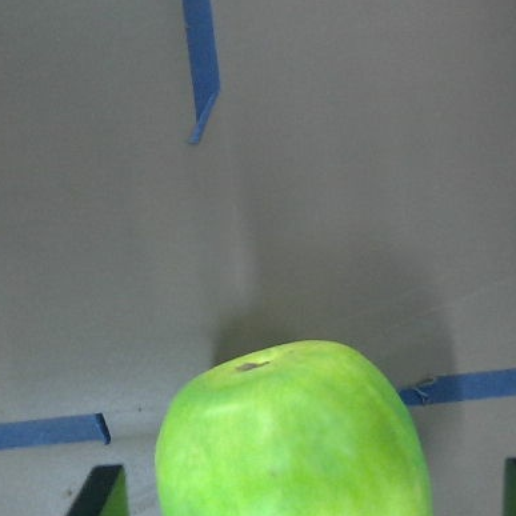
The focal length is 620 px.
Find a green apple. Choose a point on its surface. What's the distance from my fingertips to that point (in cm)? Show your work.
Where the fingertips would meet: at (311, 475), depth ≈ 16.0 cm
Green apple: at (291, 462), depth ≈ 17.3 cm
Ahead = object depth − fingertip depth = 17.3 − 16.0 = 1.3 cm
Right of the fingertips ≈ -0.5 cm
Down from the fingertips ≈ 0.1 cm
Total distance = √(ahead² + right² + down²) = √(1.3² + (-0.5)² + 0.1²) = 1.4 cm
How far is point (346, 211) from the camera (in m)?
0.223
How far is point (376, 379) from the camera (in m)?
0.199
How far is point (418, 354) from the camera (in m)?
0.225
